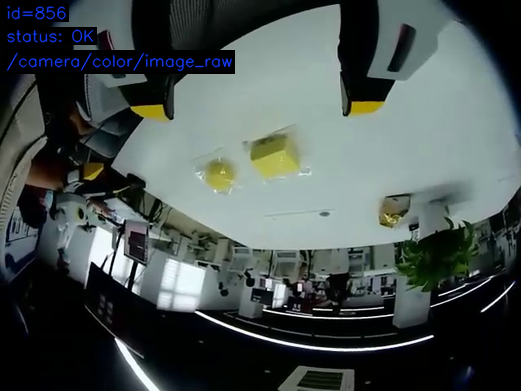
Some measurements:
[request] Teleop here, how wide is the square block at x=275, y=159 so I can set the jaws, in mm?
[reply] ~99 millimeters.
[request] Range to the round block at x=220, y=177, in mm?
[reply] ~440 millimeters.
